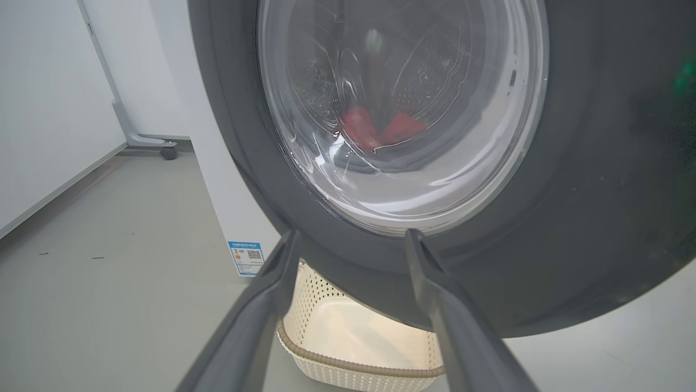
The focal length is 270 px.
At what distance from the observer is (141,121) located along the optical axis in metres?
1.00

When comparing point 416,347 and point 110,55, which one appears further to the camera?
point 110,55

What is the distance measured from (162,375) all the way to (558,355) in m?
0.78

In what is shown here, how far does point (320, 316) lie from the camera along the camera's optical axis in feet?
1.71

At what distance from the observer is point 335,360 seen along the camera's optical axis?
0.36 meters

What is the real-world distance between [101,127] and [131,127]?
0.381 feet

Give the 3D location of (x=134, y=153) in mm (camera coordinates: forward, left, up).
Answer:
(949, 791, 201)

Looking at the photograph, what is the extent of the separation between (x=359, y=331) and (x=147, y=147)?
101.9 centimetres

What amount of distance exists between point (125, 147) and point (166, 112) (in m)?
0.22

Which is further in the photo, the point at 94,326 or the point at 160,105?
the point at 160,105

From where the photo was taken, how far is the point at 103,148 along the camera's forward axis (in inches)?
36.12

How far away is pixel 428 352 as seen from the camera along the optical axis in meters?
0.42

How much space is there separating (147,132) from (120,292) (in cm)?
81.1

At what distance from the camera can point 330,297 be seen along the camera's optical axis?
0.55 m

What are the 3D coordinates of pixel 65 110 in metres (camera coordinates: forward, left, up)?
(0.778, 0.887, 0.303)

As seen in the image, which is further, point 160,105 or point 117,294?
point 160,105

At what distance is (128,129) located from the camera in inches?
39.71

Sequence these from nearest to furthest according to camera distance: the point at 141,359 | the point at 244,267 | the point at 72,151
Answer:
1. the point at 141,359
2. the point at 244,267
3. the point at 72,151

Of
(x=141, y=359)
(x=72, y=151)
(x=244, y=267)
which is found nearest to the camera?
(x=141, y=359)

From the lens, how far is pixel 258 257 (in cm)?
53.5

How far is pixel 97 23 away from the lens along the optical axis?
82.1cm

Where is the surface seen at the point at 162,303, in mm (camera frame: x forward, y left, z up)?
(479, 344, -177)

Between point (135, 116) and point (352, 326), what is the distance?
1.12m
